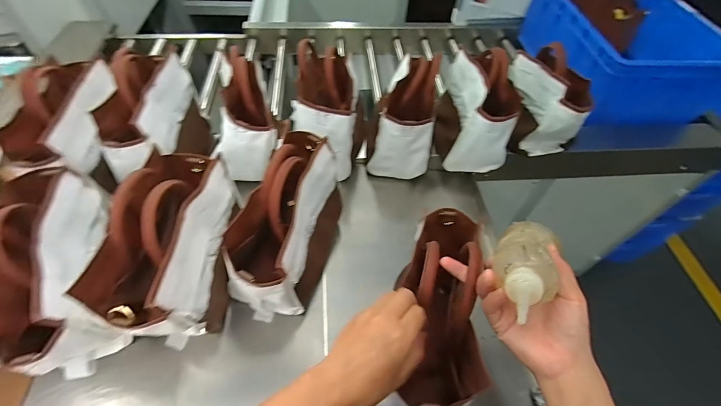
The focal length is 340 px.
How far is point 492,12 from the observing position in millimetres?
1083

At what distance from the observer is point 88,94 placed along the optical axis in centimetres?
59.2

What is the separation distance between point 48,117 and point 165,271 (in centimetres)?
37.5

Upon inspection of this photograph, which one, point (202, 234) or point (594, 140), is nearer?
point (202, 234)

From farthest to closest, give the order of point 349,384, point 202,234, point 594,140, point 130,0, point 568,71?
1. point 130,0
2. point 594,140
3. point 568,71
4. point 202,234
5. point 349,384

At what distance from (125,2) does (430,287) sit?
1505 millimetres

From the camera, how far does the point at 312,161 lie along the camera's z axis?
50.5 cm

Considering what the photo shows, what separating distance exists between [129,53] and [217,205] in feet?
1.069

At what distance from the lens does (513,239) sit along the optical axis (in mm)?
331

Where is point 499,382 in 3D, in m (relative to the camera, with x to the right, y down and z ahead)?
(0.220, 0.284, 0.532)

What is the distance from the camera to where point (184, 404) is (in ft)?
1.634

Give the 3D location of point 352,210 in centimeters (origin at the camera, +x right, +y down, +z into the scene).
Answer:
(-1.7, 1.7, 70.5)

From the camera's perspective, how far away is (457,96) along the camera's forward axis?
30.92 inches

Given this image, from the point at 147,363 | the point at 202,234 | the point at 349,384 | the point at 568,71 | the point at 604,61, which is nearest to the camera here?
the point at 349,384

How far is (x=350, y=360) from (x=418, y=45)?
111.3 centimetres

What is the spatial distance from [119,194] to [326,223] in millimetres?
298

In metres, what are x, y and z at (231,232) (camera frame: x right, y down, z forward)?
(-0.166, 0.039, 0.433)

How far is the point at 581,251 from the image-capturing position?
4.110 feet

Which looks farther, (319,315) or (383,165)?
(383,165)

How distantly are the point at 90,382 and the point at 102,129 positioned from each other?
391 millimetres

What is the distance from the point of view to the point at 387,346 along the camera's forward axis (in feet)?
0.964

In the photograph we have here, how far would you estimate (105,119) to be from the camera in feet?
1.836

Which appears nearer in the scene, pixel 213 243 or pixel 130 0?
pixel 213 243
